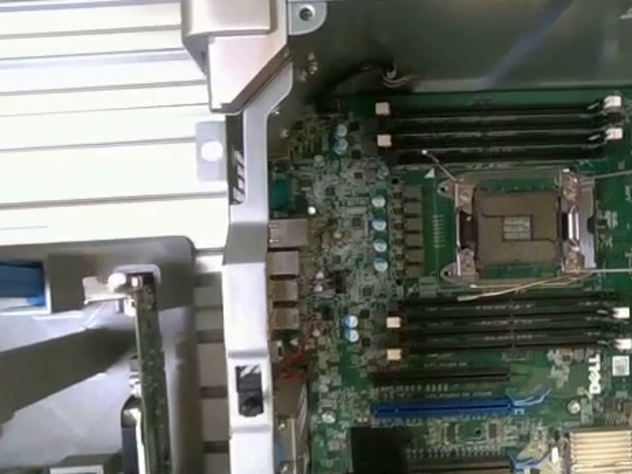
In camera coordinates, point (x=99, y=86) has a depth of 40 centimetres.
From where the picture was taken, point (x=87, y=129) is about 39 centimetres away.
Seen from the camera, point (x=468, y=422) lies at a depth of 35 centimetres.
